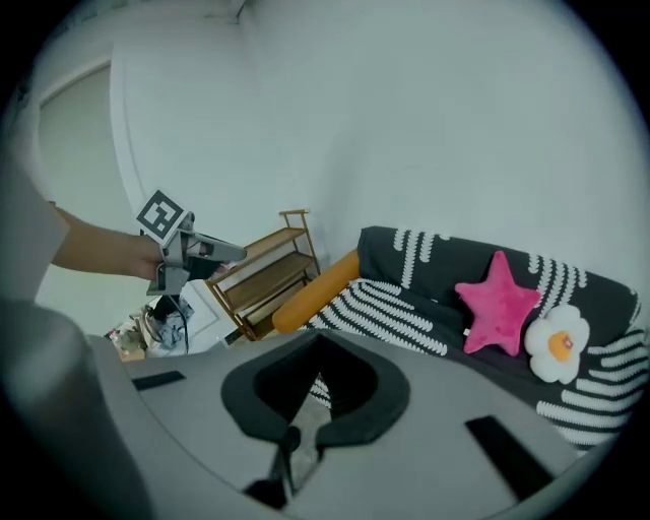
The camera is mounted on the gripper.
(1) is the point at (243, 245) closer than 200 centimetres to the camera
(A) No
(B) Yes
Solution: B
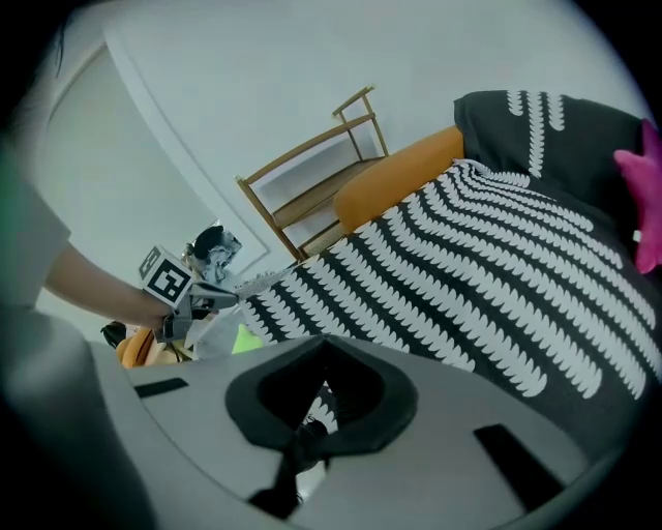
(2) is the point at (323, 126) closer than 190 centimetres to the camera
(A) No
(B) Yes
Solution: B
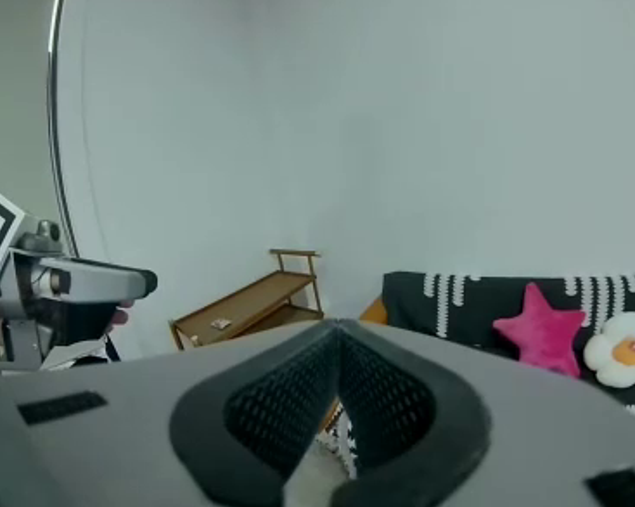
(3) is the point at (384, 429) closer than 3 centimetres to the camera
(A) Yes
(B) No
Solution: B
